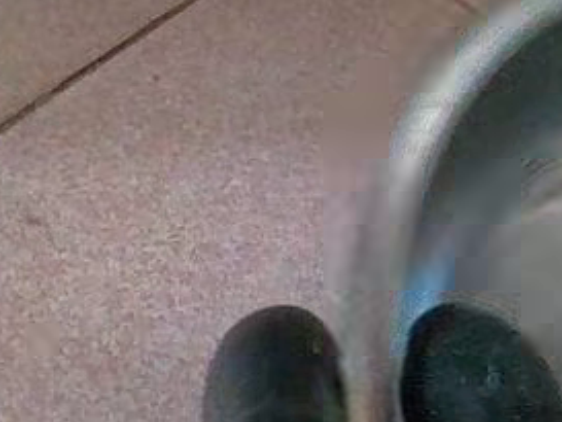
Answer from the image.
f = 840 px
closer to viewer the spot at x=75, y=44 vs the spot at x=550, y=270:
the spot at x=550, y=270
closer to viewer the spot at x=219, y=254 vs the spot at x=147, y=71:
the spot at x=219, y=254
closer to viewer the spot at x=7, y=239 vs the spot at x=66, y=54:
the spot at x=7, y=239
estimated depth of the spot at x=161, y=225:
15.0 centimeters
